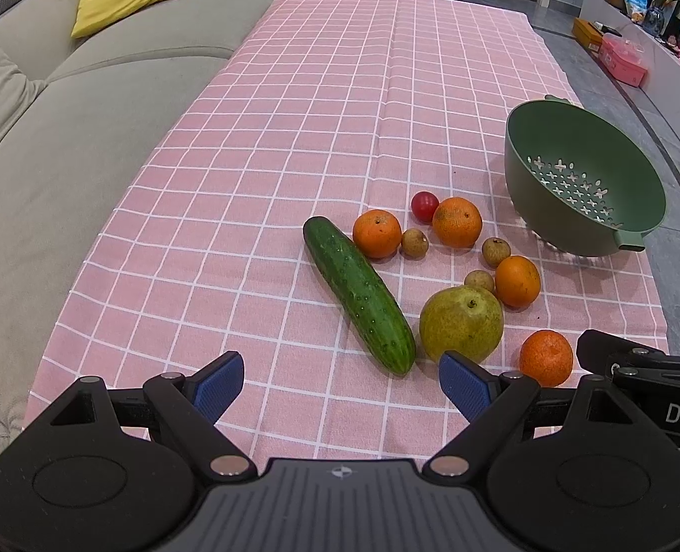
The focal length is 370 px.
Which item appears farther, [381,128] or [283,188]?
[381,128]

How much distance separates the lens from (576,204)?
0.373 metres

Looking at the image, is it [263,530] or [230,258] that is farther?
[230,258]

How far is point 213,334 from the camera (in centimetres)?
30.9

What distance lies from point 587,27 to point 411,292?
7.858 ft

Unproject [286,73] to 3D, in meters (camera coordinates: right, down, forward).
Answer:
(-0.087, -0.324, 0.533)

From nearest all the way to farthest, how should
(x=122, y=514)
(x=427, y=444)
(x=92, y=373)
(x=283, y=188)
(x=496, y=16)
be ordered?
(x=122, y=514) < (x=427, y=444) < (x=92, y=373) < (x=283, y=188) < (x=496, y=16)

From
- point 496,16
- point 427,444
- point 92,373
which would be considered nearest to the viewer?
point 427,444

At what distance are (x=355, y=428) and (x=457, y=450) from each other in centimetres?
21.5

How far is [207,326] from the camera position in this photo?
31.3 centimetres

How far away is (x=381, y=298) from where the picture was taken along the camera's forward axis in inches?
11.15

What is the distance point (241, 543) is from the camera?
0.138ft

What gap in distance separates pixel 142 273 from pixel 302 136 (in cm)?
24.9

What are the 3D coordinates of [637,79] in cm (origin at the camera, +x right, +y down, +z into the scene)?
(158.9, -103.7, 130.7)

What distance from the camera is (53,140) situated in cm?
47.9

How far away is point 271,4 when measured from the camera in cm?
79.0

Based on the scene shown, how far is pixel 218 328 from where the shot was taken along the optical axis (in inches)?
12.27

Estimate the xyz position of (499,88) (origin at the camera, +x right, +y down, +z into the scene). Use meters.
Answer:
(0.254, -0.297, 0.504)

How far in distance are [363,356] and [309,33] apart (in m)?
0.636

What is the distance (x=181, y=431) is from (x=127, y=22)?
1.191 meters

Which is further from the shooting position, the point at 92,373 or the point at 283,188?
the point at 283,188

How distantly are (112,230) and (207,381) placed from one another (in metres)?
0.350

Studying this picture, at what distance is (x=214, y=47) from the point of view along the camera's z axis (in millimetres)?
642
